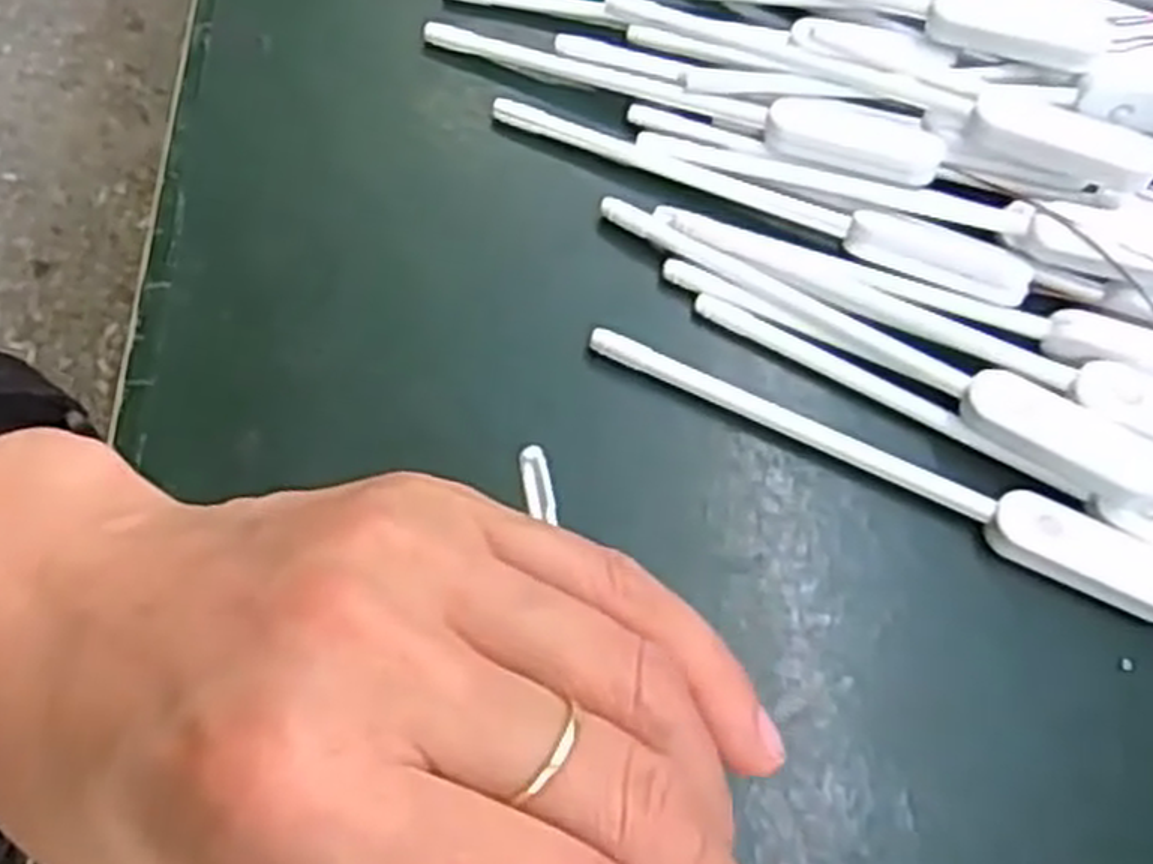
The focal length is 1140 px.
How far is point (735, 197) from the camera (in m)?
0.298
